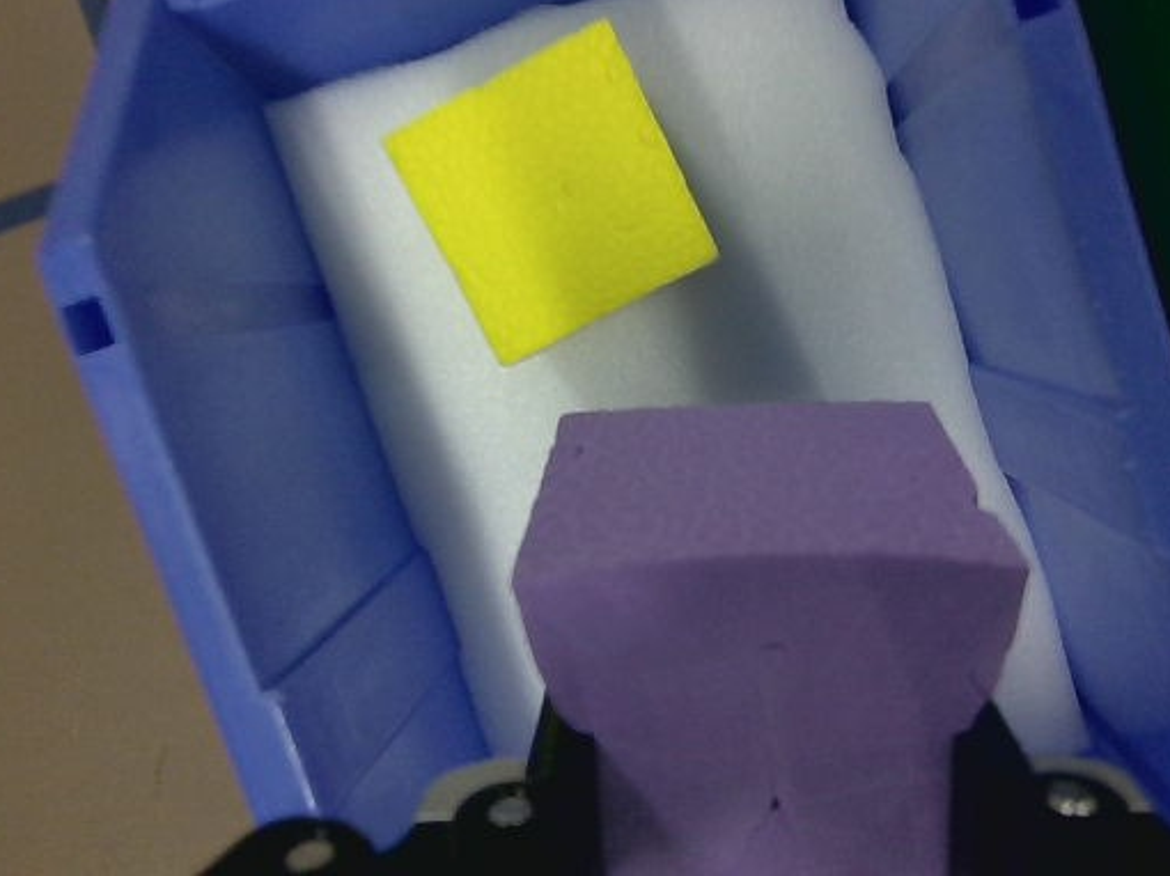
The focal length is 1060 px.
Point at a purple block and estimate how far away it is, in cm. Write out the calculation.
Position in the image: (767, 595)
Endpoints: (531, 639), (1010, 639)
Span in pixels = 1010 - 531 = 479 px
True span ~ 5.3 cm
Depth = focal length * true span / span in pixels = 1060 * 5.3 / 479 = 11.7 cm
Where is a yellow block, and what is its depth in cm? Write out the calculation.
Position in the image: (547, 186)
Endpoints: (494, 79), (614, 311)
Span in pixels = sqrt((614 - 494)**2 + (311 - 79)**2) = 261 px
True span ~ 6.0 cm
Depth = focal length * true span / span in pixels = 1060 * 6.0 / 261 = 24.4 cm
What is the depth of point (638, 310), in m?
0.312
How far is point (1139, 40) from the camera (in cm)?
26.4
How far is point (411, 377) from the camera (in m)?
0.315
